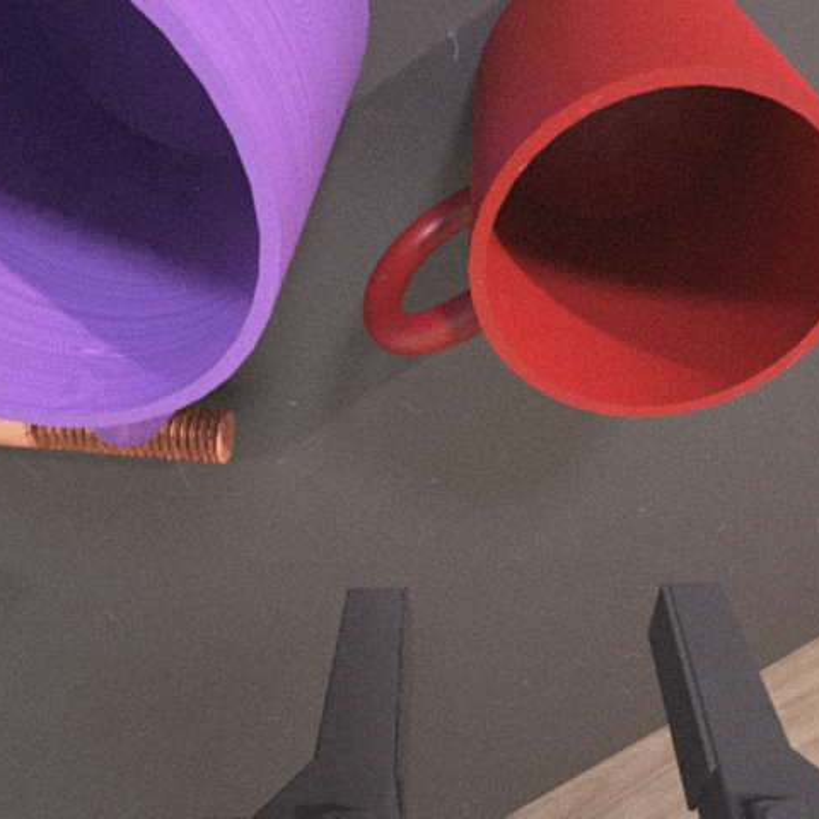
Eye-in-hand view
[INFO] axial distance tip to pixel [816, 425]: 14 cm
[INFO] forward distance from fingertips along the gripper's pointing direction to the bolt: 13 cm
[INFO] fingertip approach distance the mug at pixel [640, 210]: 14 cm
